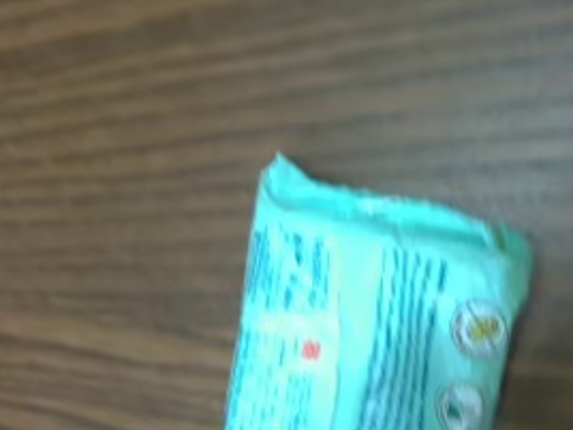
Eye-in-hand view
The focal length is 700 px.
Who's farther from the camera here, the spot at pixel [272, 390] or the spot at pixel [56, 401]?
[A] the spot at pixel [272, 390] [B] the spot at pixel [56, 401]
[B] the spot at pixel [56, 401]
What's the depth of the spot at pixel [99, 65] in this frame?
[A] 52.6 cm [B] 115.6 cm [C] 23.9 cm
[C] 23.9 cm
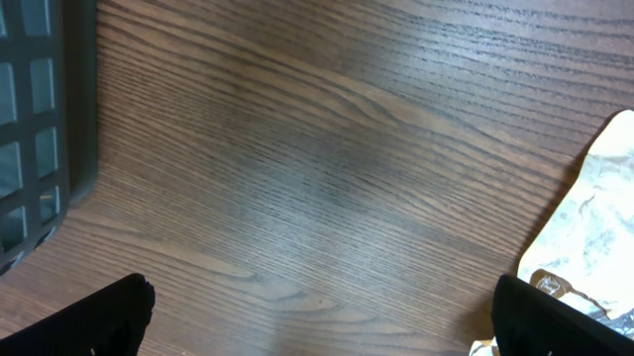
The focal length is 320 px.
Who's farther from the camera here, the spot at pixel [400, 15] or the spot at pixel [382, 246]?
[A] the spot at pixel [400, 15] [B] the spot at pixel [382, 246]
[B] the spot at pixel [382, 246]
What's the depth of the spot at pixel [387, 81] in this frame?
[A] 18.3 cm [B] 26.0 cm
[A] 18.3 cm
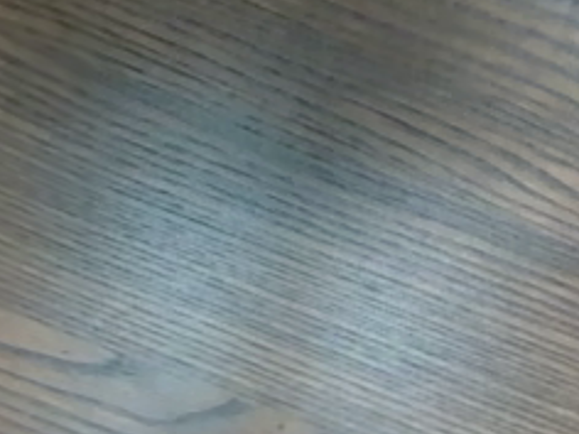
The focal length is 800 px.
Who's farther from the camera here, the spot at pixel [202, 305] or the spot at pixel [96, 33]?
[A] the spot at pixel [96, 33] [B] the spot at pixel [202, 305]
[B] the spot at pixel [202, 305]
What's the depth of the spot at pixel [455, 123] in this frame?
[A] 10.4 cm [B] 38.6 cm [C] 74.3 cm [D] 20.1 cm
[D] 20.1 cm
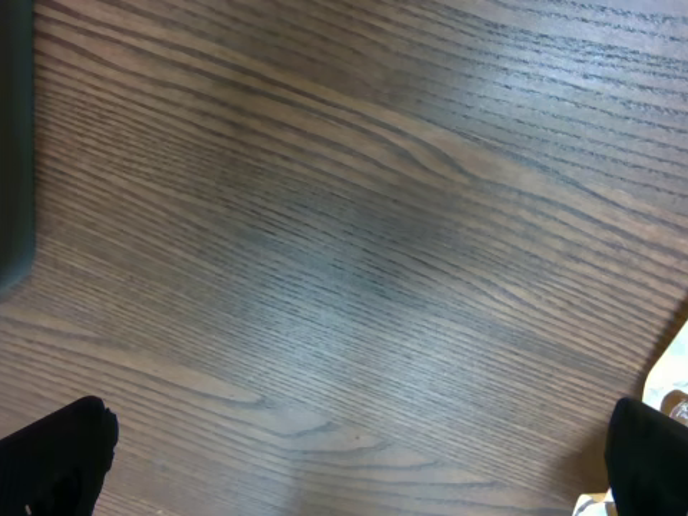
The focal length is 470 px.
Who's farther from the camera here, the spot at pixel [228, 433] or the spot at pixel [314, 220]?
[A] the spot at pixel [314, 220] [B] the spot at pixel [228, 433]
[B] the spot at pixel [228, 433]
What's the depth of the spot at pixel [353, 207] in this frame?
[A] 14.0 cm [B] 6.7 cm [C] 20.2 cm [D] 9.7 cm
[C] 20.2 cm
